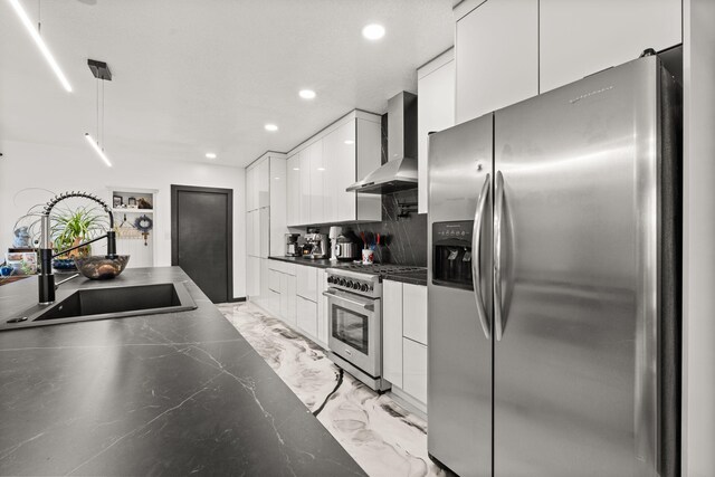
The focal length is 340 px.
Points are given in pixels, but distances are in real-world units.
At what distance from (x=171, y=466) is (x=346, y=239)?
11.2ft

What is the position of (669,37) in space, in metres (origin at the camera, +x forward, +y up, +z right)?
(1.05, 0.62, 0.96)

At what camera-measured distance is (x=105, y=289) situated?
1.71 m

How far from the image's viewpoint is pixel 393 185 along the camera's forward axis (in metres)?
3.04

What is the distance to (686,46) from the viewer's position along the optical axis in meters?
1.01

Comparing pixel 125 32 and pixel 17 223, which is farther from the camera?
pixel 17 223

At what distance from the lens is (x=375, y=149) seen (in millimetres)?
3512

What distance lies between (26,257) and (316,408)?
2.96 m

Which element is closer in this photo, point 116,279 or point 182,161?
point 116,279

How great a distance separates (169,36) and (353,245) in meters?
2.45

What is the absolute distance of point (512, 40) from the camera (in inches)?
60.6

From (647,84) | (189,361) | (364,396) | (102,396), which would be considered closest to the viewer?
(102,396)

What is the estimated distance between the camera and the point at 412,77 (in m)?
2.71

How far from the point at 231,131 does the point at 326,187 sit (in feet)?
4.50

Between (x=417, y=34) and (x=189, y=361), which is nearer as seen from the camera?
(x=189, y=361)

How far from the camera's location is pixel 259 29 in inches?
82.7

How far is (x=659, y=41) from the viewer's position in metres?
1.07

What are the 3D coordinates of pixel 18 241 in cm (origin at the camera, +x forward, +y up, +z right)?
(356, -4, -355)

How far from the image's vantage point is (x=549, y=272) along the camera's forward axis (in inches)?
45.9

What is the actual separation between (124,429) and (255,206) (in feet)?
17.3

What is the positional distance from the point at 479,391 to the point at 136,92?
3451mm

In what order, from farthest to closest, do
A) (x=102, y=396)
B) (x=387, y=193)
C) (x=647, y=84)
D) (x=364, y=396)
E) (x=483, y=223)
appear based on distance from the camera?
(x=387, y=193) → (x=364, y=396) → (x=483, y=223) → (x=647, y=84) → (x=102, y=396)

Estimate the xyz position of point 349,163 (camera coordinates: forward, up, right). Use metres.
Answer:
(3.46, 0.76, -0.09)
